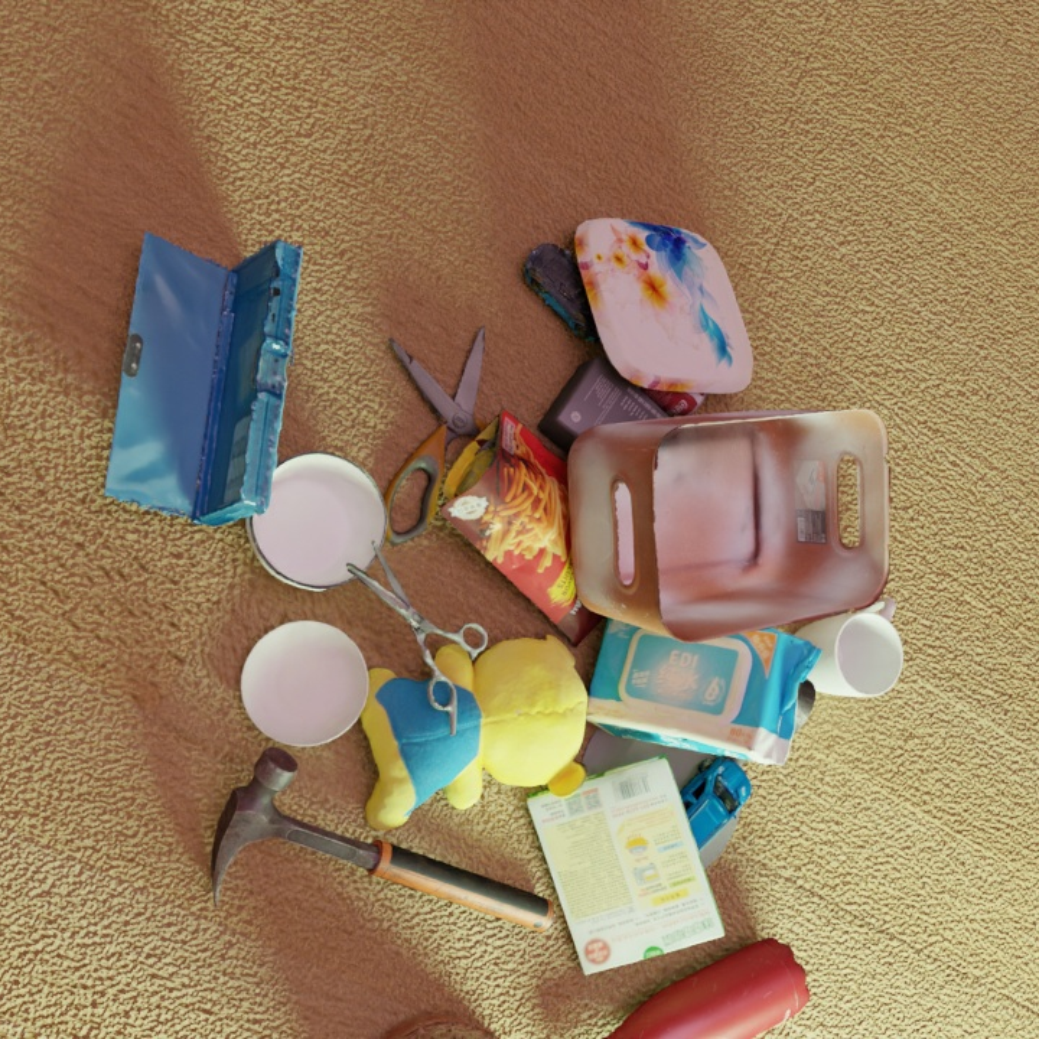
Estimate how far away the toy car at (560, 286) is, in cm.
125.9
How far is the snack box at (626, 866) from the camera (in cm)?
118.2
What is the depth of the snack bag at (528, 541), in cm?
120.6
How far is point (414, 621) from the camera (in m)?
1.081
